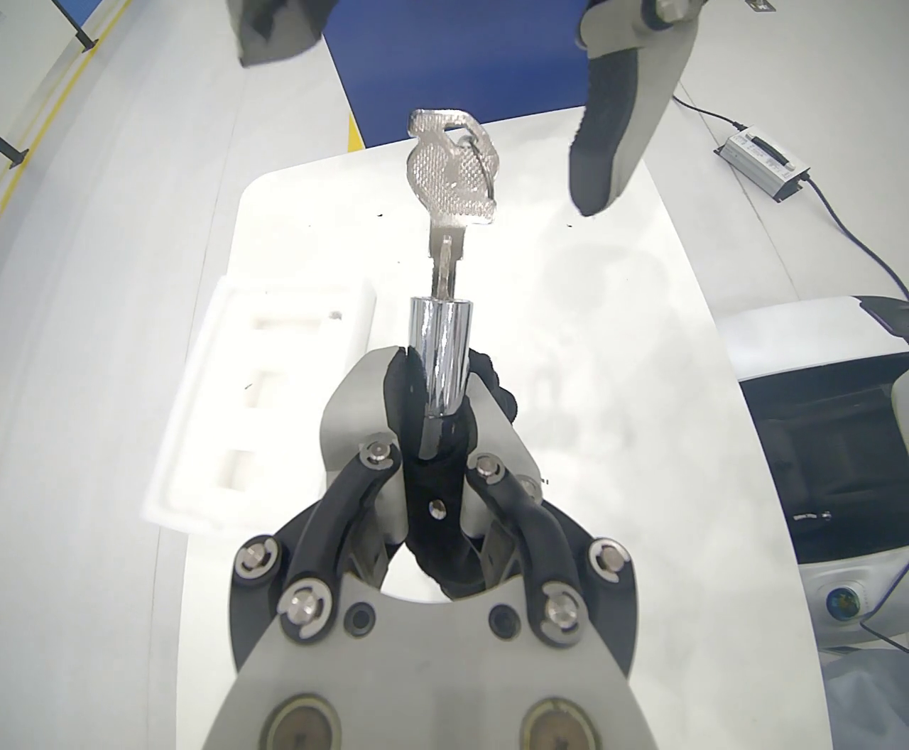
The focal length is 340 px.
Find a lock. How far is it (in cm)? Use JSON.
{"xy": [441, 354], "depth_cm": 10.5}
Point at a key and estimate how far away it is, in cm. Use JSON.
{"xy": [452, 174], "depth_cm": 9.8}
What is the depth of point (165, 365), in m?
1.200
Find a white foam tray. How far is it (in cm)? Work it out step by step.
Location: (193, 425)
Edge pixels: (217, 536), (302, 277)
Size in the image = √((302 − 217)² + (536 − 277)²) = 273 px
Real size ≈ 29.6 cm
Distance = focal length × real size / size in the image = 340 × 29.6 / 273 = 36.9 cm
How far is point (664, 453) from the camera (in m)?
0.321
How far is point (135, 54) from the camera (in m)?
2.170
